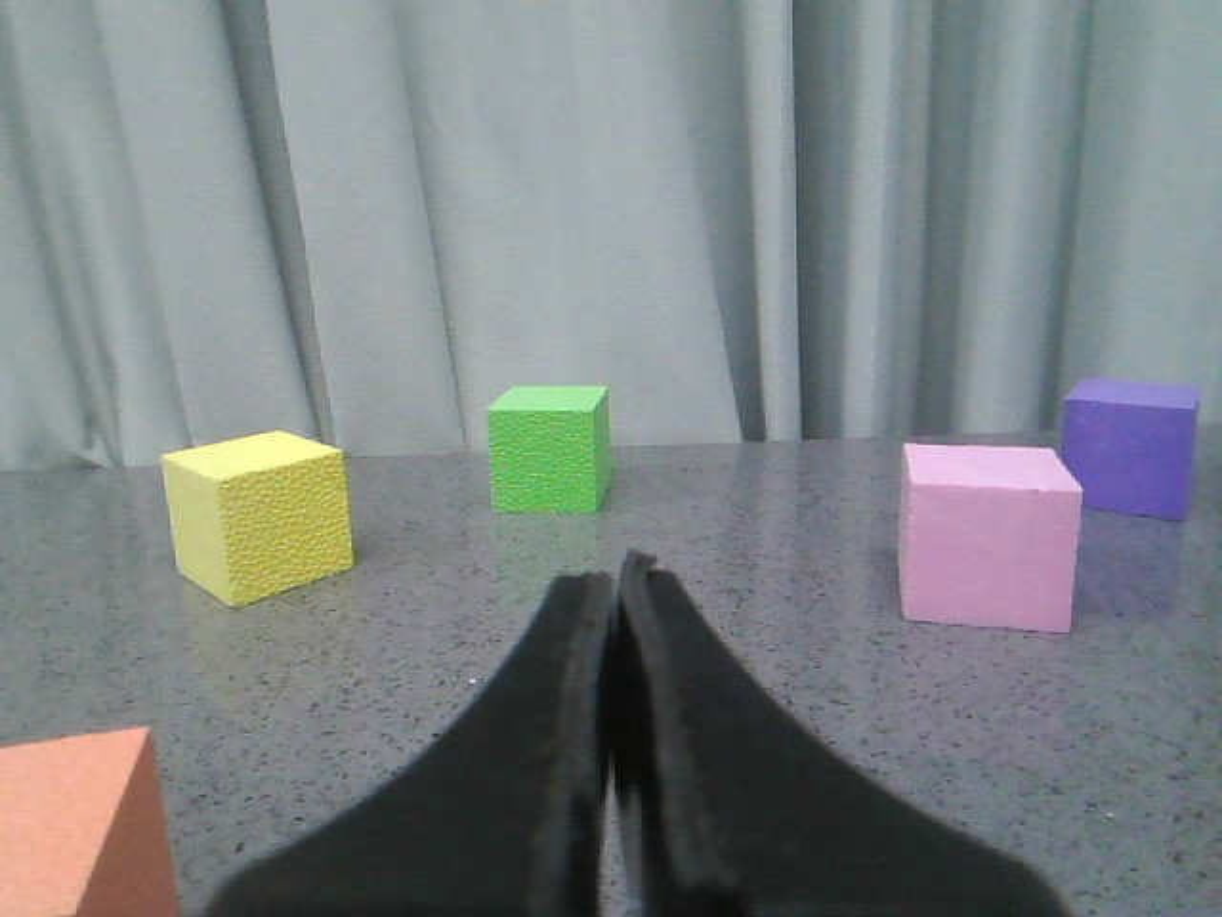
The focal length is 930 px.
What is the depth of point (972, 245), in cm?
65.9
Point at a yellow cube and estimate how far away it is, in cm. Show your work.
Location: (260, 516)
Edges: (173, 535), (349, 500)
Size in pixels = √((349 − 173)² + (535 − 500)²) = 179 px
True size ≈ 8.4 cm
Distance = focal length × true size / size in pixels = 930 × 8.4 / 179 = 43.6 cm
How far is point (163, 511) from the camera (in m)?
0.554
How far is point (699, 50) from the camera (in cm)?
61.9
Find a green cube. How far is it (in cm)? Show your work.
Location: (548, 430)
Edges: (550, 386), (550, 511)
Size in pixels = 511 − 386 = 125 px
True size ≈ 7.3 cm
Distance = focal length × true size / size in pixels = 930 × 7.3 / 125 = 54.3 cm
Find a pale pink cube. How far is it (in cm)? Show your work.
Location: (990, 514)
Edges: (981, 626), (995, 447)
Size in pixels = √((995 − 981)² + (626 − 447)²) = 180 px
True size ≈ 7.8 cm
Distance = focal length × true size / size in pixels = 930 × 7.8 / 180 = 40.3 cm
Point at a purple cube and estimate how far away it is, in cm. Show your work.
Location: (1127, 430)
Edges: (1121, 510), (1133, 383)
Size in pixels = √((1133 − 1121)² + (510 − 383)²) = 128 px
True size ≈ 7.0 cm
Distance = focal length × true size / size in pixels = 930 × 7.0 / 128 = 50.9 cm
